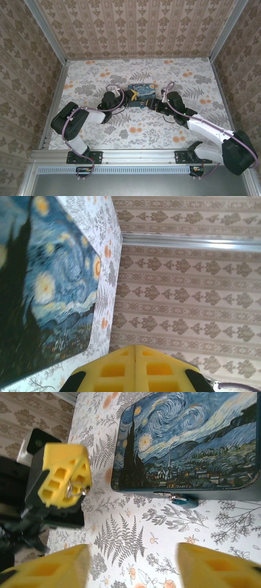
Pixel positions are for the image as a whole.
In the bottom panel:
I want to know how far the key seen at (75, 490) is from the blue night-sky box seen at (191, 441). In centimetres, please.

Approximately 12.2 centimetres.

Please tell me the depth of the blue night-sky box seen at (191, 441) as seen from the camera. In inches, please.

It's about 5.8 inches away.

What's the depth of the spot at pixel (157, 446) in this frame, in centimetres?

It's 17.8 centimetres away.

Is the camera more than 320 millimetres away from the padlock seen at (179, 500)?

no

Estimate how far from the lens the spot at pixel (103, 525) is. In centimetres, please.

Maybe 35.5 centimetres.

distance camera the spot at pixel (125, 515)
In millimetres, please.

The spot at pixel (125, 515) sits about 308 millimetres away.

